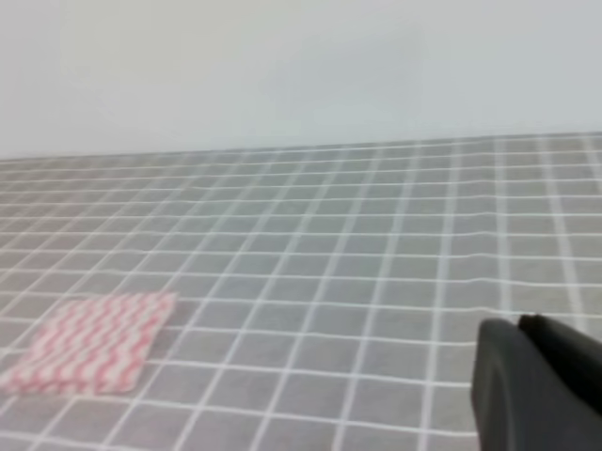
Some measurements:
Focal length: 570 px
> I want to know how far the towel at pixel (92, 342) is from the camera. In centimeters, please. A rough figure will do.
~45 cm
> Camera distance of pixel (290, 370) (centimeters)? A rough figure will do.
~39 cm
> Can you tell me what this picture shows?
A pink and white patterned cloth lies flat on a grey surface marked with a pale grid, with a dark part of the gripper at the lower right.
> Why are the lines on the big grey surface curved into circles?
They're straight lines forming a grid.
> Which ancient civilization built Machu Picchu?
Machu Picchu was built by the Inca in the 15th century.
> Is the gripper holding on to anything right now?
No, the gripper doesn't appear to be holding or touching anything.
